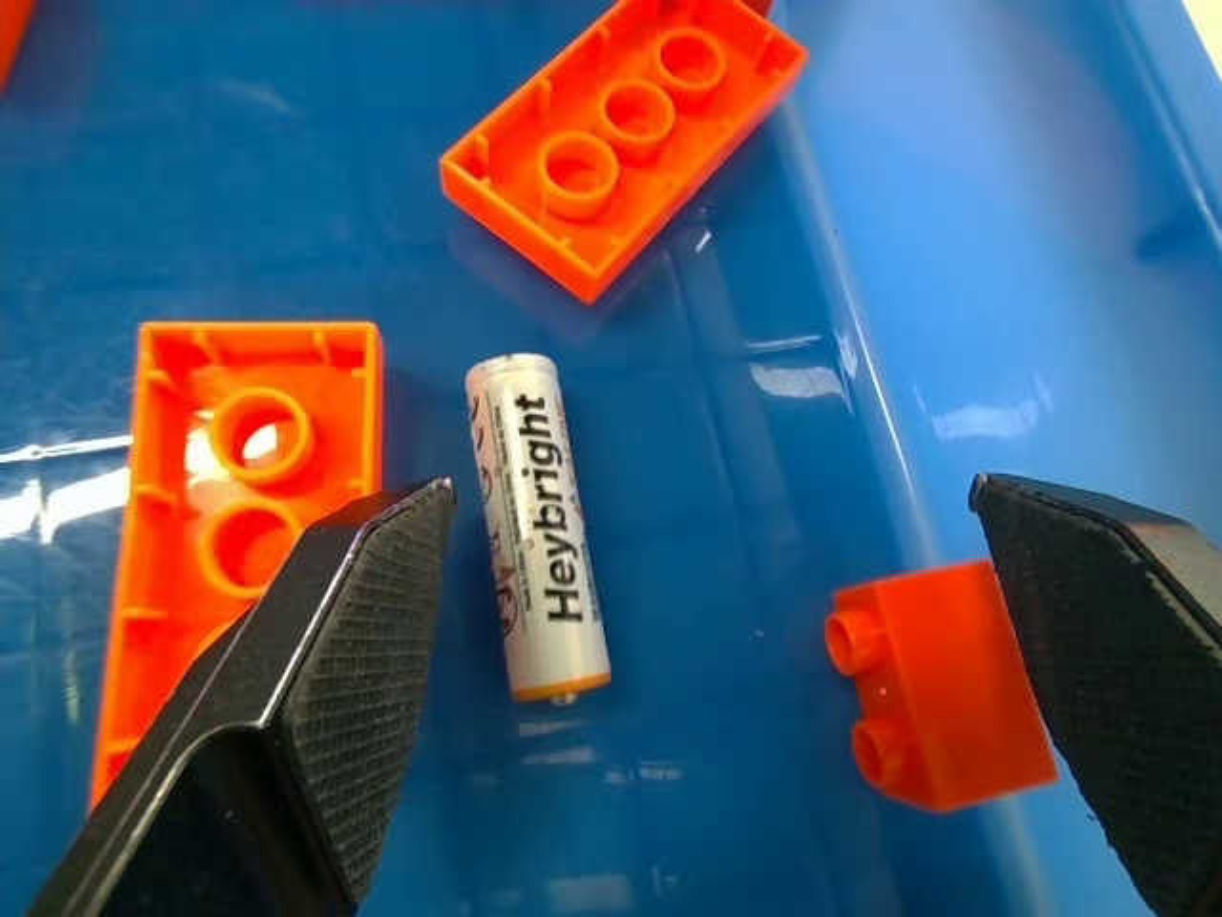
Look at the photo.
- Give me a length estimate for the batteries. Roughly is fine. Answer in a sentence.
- I'd put the batteries at 2 inches.
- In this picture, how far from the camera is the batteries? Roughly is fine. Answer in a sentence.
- The camera is 4 inches from the batteries.
